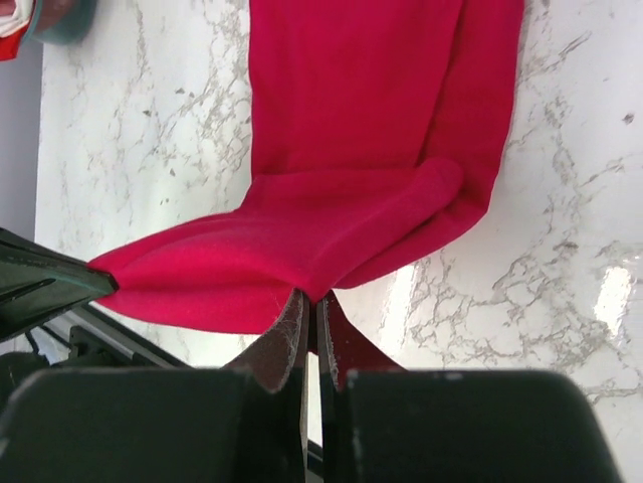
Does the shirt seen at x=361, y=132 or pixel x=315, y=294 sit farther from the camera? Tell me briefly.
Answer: I'd go with the shirt seen at x=361, y=132.
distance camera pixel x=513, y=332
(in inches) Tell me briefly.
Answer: Roughly 10.6 inches.
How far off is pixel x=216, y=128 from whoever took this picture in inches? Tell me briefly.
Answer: It's roughly 16.3 inches from the lens.
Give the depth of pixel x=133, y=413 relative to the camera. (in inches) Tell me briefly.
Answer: Somewhere near 1.3 inches.
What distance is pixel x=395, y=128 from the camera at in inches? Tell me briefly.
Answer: 11.6 inches.
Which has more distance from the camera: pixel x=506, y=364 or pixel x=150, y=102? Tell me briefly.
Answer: That's pixel x=150, y=102.
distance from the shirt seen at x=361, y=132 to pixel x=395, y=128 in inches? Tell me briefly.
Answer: Just about 1.1 inches.
